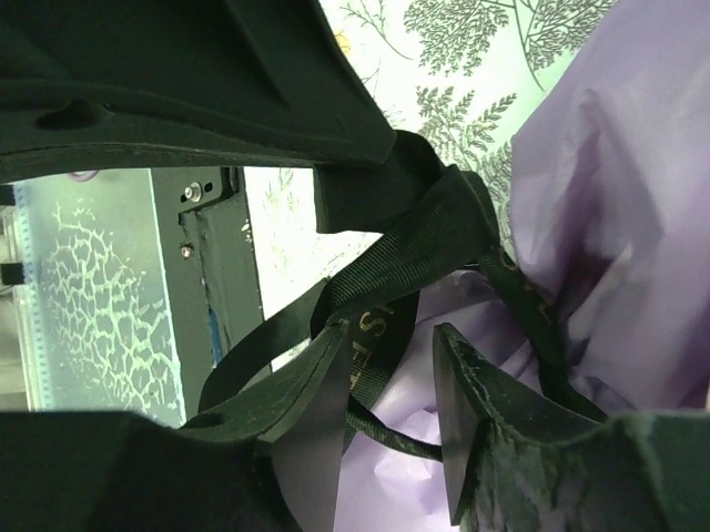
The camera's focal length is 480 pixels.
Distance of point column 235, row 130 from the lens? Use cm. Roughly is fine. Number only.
9
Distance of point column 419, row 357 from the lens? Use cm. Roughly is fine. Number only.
16
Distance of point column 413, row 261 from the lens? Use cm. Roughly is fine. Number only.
13
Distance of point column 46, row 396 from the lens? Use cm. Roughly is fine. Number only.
66
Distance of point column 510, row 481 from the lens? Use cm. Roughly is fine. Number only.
5
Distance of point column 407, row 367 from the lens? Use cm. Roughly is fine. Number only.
16
